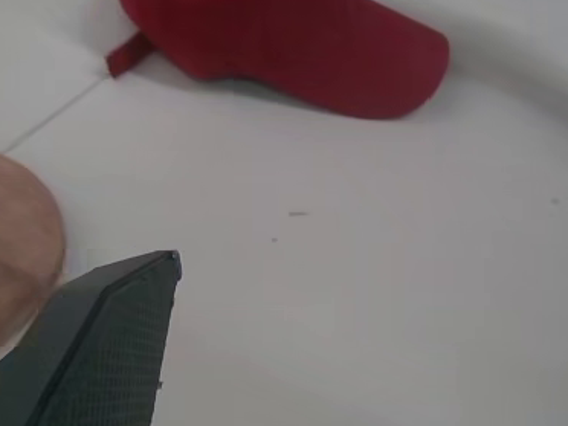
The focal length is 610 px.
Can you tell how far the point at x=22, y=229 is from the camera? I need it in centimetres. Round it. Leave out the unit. 30
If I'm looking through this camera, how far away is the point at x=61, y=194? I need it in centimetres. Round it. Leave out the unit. 33
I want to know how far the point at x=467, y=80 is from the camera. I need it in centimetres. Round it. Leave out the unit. 48
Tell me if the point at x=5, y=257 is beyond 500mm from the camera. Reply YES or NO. NO.
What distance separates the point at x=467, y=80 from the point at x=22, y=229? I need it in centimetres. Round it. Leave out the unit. 34
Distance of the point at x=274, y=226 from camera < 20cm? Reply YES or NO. NO.
